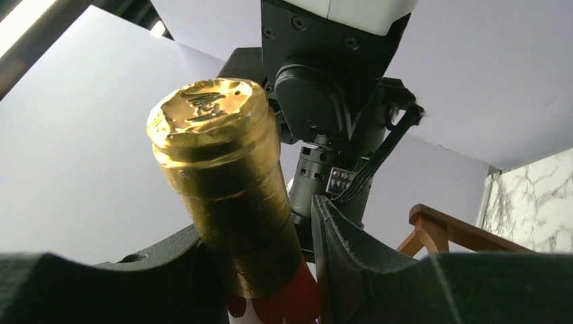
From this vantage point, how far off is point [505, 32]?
44.2 cm
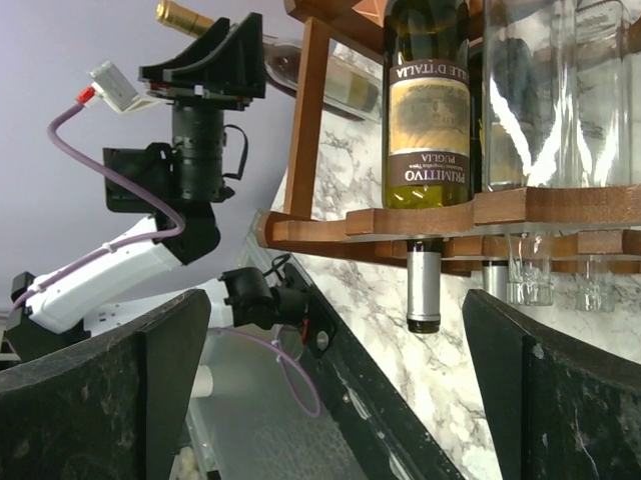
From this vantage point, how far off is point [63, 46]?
67.9 cm
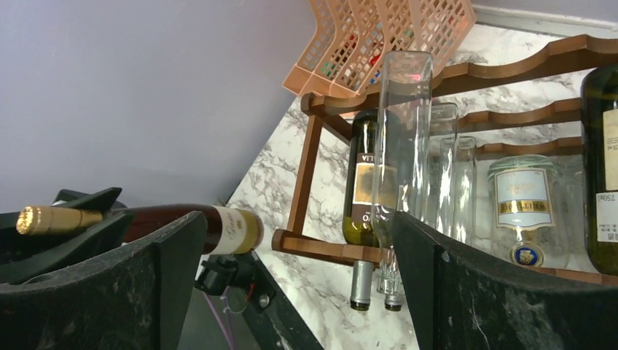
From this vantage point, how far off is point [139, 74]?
69.9 cm
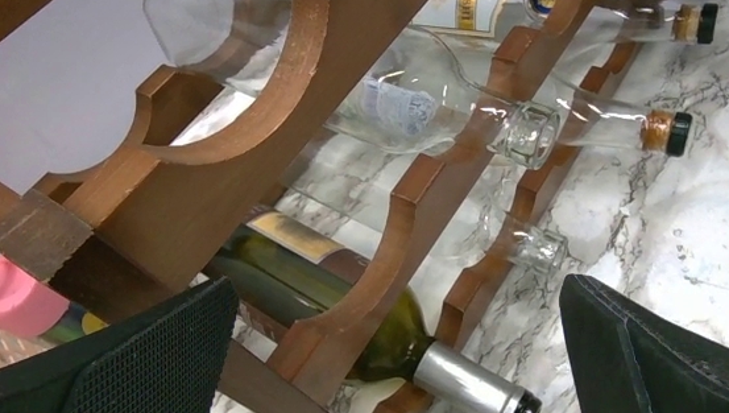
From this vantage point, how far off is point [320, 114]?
18.3 cm
